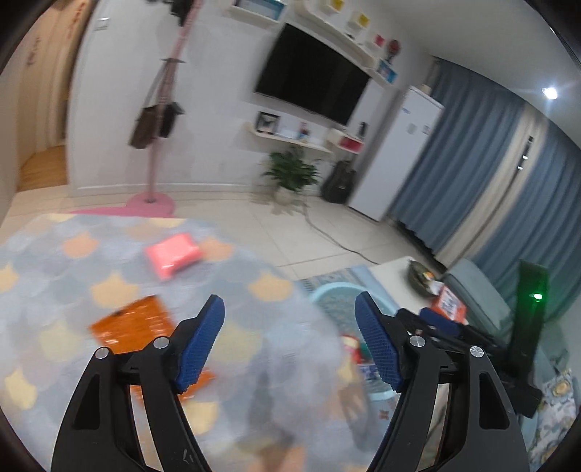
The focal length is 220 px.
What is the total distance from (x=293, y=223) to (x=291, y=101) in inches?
40.72

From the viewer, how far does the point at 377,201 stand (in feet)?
8.30

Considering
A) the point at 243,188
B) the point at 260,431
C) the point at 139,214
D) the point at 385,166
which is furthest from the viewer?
the point at 385,166

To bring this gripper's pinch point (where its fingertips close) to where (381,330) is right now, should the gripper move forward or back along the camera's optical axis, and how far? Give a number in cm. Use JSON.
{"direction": "back", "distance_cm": 4.7}

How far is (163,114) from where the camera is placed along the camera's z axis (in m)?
0.98

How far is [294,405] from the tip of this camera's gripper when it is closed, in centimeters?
13.3

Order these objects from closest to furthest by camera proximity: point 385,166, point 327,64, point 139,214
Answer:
point 139,214
point 327,64
point 385,166

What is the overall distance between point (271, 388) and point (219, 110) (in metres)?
1.69

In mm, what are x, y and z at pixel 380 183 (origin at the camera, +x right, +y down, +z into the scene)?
(1034, -658, 2414)

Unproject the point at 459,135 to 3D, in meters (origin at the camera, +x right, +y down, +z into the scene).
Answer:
(2.012, -1.260, 1.894)

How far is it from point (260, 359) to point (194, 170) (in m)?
1.72

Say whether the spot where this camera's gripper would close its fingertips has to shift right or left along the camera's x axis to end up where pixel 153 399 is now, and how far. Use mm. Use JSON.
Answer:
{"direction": "left", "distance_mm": 41}

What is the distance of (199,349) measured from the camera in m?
0.08

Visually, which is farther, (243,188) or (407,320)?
(243,188)

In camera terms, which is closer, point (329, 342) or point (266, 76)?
point (329, 342)

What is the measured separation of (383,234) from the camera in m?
2.54

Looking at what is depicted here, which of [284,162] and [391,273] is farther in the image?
[284,162]

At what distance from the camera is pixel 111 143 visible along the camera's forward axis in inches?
41.61

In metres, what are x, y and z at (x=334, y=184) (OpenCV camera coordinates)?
(0.497, -0.636, 2.494)

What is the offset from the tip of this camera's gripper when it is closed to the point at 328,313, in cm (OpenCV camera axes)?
(9.0, 14.2, 38.6)

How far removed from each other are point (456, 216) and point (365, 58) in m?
1.98

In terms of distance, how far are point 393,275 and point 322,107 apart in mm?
1541

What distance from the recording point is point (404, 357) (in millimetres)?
67

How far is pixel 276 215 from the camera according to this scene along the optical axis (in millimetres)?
1908

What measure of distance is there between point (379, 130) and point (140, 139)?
253.0cm

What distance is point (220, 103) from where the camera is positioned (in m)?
1.34

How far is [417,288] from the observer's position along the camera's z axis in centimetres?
103.1
